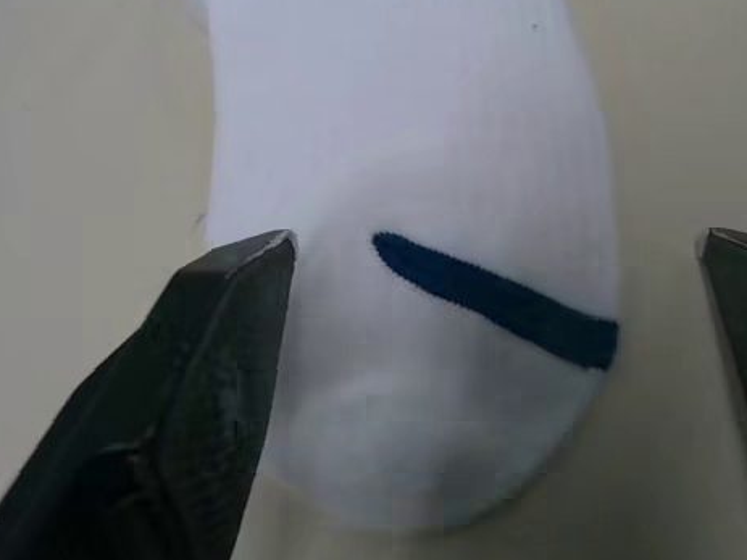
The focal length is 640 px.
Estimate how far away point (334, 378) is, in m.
0.10
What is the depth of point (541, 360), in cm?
9.3
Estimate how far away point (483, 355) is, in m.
0.09
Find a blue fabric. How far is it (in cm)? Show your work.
Location: (560, 330)
Opposite edges: (379, 255), (615, 351)
Size in the image = √((615 - 379)² + (351 - 255)²) = 255 px
Actual size ≈ 4.0 cm
Distance from the camera = focal length · actual size / size in the image = 640 · 4.0 / 255 = 10.0 cm
